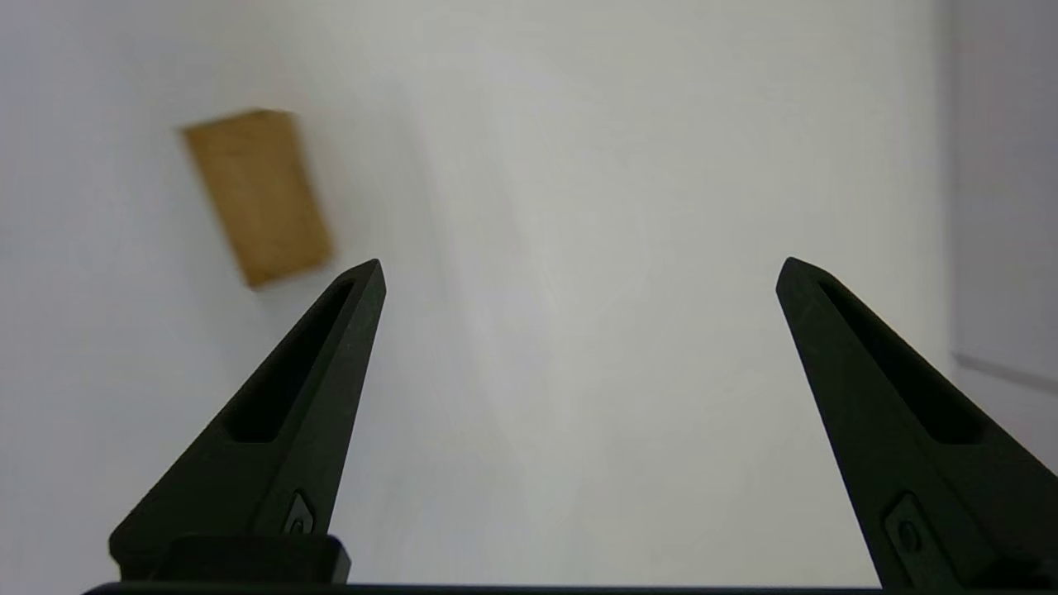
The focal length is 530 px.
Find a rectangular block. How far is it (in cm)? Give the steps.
Location: (244, 145)
Edges: (235, 115), (288, 275)
Size in pixels = sqrt((288 - 235)^2 + (275 - 115)^2) = 169 px
Actual size ≈ 5.1 cm
Depth = focal length * actual size / size in pixels = 530 * 5.1 / 169 = 16.0 cm
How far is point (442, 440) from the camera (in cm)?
29.3
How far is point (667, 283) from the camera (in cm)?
32.0
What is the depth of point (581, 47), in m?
0.285
